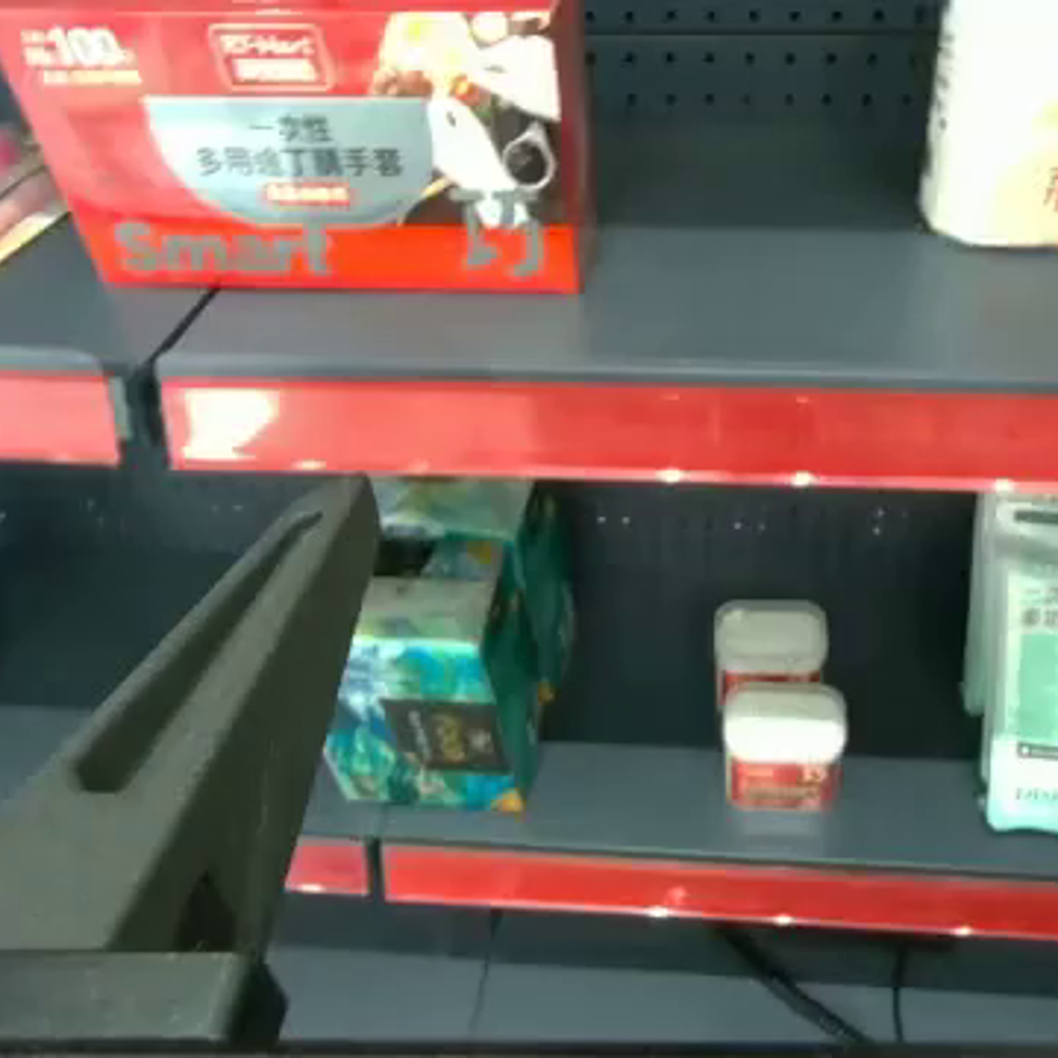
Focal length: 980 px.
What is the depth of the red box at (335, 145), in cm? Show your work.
True span ≈ 25.9 cm
Edge pixels: (42, 145), (586, 145)
Span in the image = 586 - 42 = 544 px
Depth = focal length × true span / span in the image = 980 × 25.9 / 544 = 46.7 cm
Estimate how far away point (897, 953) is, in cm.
94.6
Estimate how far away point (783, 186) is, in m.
0.56
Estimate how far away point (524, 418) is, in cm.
42.4
